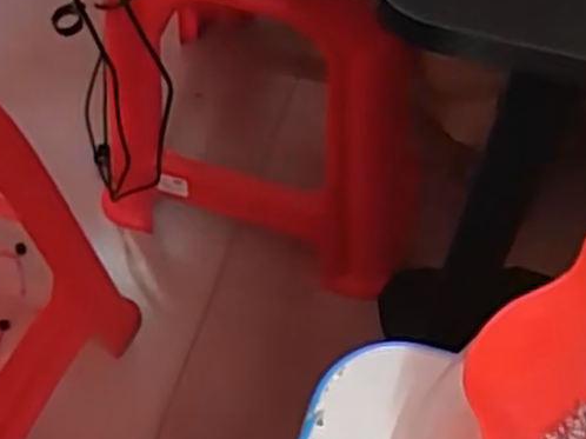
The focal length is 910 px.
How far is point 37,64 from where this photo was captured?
1474 mm

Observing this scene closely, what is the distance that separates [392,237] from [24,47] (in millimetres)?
720

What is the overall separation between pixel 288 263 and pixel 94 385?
0.287 meters

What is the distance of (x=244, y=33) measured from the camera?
1390 mm

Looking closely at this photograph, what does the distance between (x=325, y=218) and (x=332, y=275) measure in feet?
0.287

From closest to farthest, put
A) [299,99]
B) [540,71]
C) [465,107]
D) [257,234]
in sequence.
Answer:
[540,71] → [465,107] → [257,234] → [299,99]

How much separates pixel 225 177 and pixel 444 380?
0.749 metres

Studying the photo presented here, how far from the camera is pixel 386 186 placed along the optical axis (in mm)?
1066

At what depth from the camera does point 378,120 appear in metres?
0.983

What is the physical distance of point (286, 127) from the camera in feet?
4.356

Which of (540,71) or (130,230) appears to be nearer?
(540,71)

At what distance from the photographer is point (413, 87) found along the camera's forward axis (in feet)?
3.082

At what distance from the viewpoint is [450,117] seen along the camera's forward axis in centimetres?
97.8

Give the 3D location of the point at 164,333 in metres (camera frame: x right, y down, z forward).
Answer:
(-0.166, 0.147, 1.168)

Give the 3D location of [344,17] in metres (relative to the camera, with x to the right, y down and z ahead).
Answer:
(0.047, -0.186, 0.842)

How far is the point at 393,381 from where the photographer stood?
0.383 m

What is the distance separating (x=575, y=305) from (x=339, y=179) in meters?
0.715

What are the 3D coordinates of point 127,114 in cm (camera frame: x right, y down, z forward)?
(-18.0, -11.4, 98.6)

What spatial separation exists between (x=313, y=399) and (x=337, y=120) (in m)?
0.635

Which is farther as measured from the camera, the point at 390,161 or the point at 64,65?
the point at 64,65

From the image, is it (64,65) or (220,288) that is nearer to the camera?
(220,288)

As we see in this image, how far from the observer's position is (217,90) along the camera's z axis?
1.391 metres

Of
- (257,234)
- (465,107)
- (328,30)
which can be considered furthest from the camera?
(257,234)
